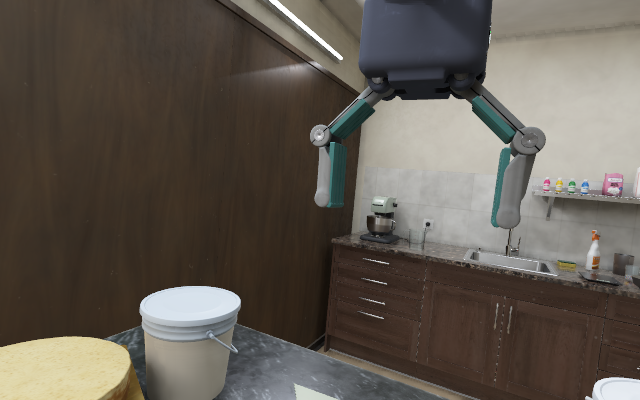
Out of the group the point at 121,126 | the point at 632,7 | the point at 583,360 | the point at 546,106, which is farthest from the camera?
the point at 546,106

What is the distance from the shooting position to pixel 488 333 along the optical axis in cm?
216.7

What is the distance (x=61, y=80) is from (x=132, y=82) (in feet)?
0.754

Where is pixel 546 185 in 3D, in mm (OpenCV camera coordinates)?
(1532, -98, 2327)

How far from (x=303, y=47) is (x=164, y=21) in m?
1.053

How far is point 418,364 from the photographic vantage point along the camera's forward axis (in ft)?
7.999

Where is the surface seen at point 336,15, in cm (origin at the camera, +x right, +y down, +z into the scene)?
(12.0, -134.2, 250.2)

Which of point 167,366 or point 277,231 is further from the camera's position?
point 277,231

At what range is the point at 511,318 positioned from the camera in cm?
210.7

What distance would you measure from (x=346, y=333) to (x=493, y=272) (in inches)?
45.29

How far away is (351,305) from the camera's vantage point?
2603mm

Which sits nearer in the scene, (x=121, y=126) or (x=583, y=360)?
(x=121, y=126)

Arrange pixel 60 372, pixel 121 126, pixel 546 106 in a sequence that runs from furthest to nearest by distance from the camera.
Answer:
pixel 546 106, pixel 121 126, pixel 60 372

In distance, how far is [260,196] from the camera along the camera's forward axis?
1954 mm

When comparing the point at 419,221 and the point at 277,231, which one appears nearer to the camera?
the point at 277,231

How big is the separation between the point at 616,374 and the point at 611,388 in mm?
1923

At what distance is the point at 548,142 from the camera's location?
98.19 inches

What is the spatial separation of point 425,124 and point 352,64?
793 mm

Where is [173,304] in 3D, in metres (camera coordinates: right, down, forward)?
(-0.307, 0.219, 0.720)

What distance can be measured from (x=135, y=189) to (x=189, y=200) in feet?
0.848

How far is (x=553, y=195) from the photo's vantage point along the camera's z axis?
226.4cm

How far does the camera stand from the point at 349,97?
2869mm

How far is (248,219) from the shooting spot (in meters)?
1.882
